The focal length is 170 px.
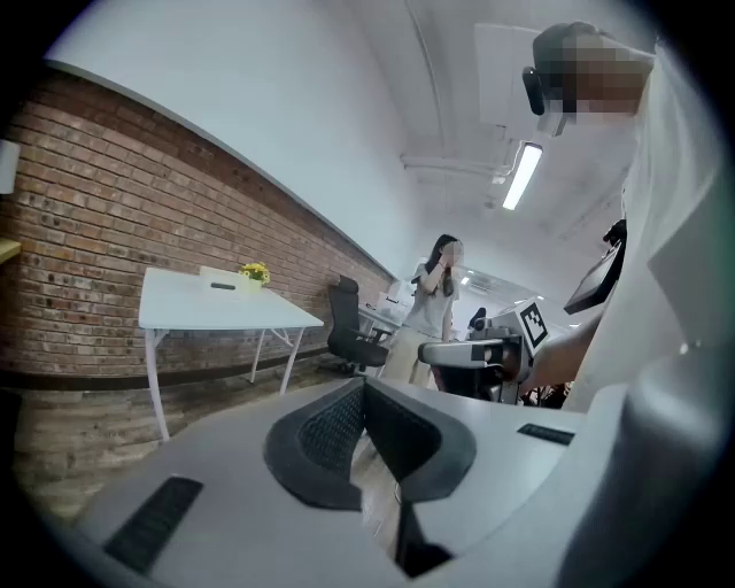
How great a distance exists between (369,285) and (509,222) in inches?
118.09

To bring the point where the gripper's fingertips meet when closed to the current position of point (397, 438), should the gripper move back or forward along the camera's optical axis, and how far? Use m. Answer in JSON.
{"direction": "back", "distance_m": 0.041}

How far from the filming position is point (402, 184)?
84.53 inches

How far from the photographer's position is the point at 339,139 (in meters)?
1.04

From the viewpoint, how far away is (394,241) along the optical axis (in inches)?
101.27

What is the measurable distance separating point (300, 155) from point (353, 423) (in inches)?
51.03

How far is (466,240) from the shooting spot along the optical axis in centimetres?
309.6

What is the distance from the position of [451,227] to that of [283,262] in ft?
10.89

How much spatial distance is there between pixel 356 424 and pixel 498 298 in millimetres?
4404

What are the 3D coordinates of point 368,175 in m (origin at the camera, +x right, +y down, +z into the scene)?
(0.029, -1.170, 1.487)

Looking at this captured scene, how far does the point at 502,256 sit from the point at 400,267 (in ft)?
6.68

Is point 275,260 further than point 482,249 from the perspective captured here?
No

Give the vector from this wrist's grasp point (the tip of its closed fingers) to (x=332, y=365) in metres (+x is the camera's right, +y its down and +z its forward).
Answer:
(-0.410, 0.819, 1.916)

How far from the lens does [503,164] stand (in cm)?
139.3

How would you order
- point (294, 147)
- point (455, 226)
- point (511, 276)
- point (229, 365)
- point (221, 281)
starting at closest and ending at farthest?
point (221, 281) → point (294, 147) → point (229, 365) → point (511, 276) → point (455, 226)

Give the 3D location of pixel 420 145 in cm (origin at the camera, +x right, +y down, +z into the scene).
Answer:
(70.4, -189.6, 172.5)

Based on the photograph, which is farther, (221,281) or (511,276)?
(511,276)

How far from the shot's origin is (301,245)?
1.33 meters

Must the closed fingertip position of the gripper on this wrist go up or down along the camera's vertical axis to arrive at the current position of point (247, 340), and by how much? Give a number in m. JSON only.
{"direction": "down", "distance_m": 0.297}

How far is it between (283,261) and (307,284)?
0.36 meters

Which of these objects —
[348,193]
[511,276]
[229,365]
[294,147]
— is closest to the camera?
[294,147]

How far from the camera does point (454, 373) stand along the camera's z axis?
0.658 ft

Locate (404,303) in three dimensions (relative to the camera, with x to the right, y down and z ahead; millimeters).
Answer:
(493, 107, 2116)

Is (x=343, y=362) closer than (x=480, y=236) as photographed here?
Yes

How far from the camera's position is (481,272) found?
9.810 feet

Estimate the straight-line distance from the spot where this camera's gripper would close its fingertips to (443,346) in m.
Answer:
0.12

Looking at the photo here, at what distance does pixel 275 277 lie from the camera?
3.990 feet
